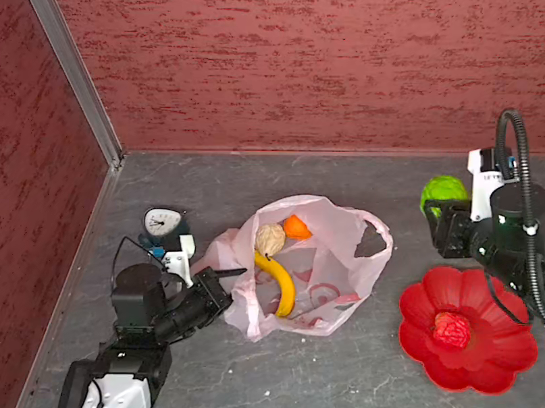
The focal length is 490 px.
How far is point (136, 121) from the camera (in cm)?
119.3
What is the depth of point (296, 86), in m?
1.112
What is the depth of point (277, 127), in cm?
120.6
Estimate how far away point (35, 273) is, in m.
0.950
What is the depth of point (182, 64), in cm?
106.7
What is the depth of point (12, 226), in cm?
87.5
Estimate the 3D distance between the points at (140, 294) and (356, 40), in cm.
66.9
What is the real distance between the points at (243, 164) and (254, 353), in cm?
49.4
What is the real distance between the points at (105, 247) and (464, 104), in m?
0.877
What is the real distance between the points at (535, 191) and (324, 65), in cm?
65.9
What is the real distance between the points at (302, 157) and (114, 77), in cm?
47.1
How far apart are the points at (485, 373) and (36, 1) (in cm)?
109.5
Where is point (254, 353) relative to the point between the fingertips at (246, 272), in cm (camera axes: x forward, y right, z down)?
9.4, 0.1, 16.4
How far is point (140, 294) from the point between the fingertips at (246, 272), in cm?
22.3
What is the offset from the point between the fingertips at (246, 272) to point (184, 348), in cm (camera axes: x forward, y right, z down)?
9.3, -13.1, 15.5
